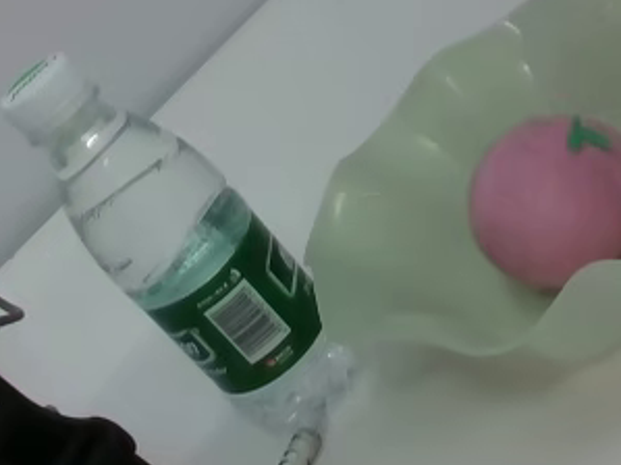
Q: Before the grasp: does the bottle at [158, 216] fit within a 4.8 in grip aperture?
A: Yes.
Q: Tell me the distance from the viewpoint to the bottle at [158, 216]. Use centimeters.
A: 46.8
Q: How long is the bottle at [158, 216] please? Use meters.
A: 0.176
